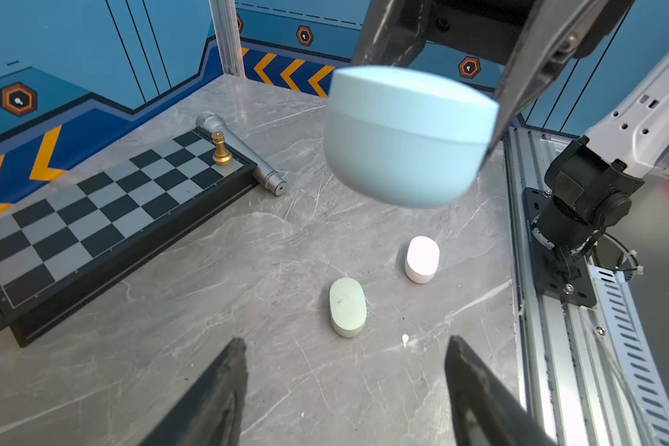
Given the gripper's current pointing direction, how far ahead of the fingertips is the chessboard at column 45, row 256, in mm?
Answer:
216 mm
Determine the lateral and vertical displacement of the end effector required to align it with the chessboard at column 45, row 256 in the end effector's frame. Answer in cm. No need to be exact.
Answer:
left by 34 cm, then down by 14 cm
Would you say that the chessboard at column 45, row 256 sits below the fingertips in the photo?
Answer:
no
